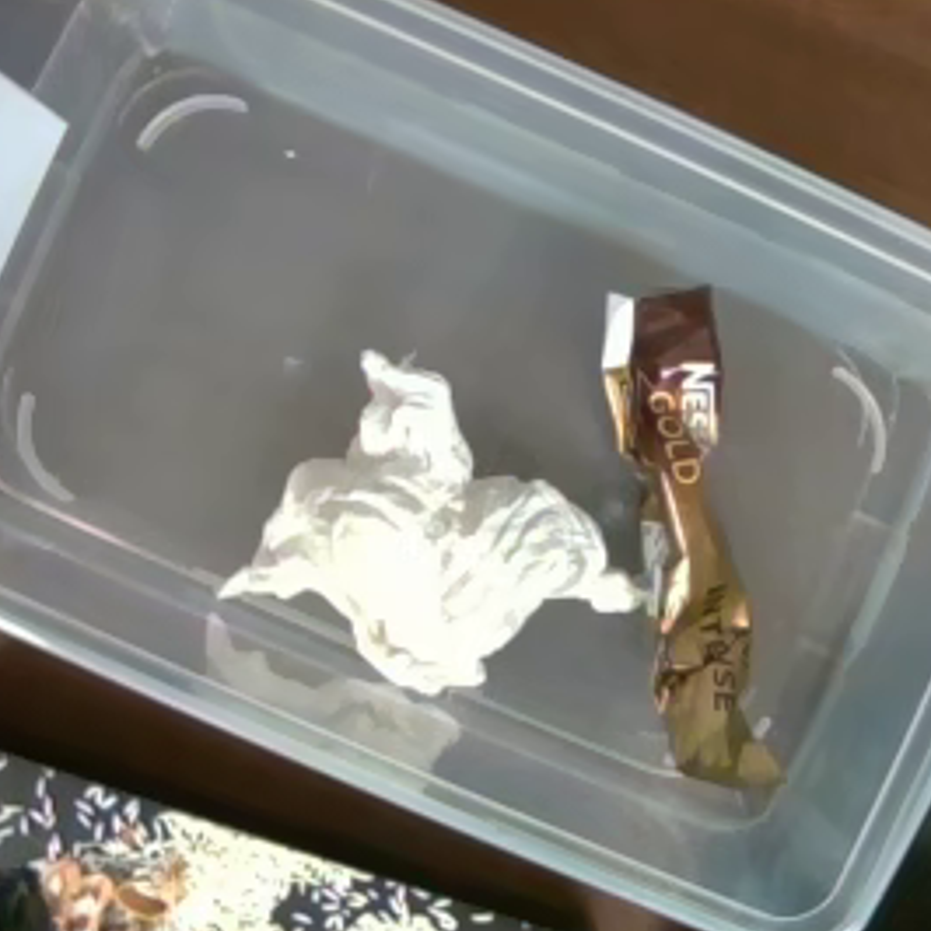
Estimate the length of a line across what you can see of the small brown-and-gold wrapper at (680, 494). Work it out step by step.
Actual size ≈ 15.1 cm
Edges: (651, 297), (724, 781)
Apparent size = √((724 - 651)² + (781 - 297)²) = 489 px
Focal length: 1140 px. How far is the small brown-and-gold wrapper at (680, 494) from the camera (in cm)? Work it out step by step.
Distance = focal length × actual size / apparent size = 1140 × 15.1 / 489 = 35.2 cm
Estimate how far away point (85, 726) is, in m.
0.386
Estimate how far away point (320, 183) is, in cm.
38.2
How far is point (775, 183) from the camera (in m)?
0.294
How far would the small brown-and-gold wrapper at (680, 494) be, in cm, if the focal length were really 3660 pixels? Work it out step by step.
Distance = focal length × actual size / apparent size = 3660 × 15.1 / 489 = 113.0 cm
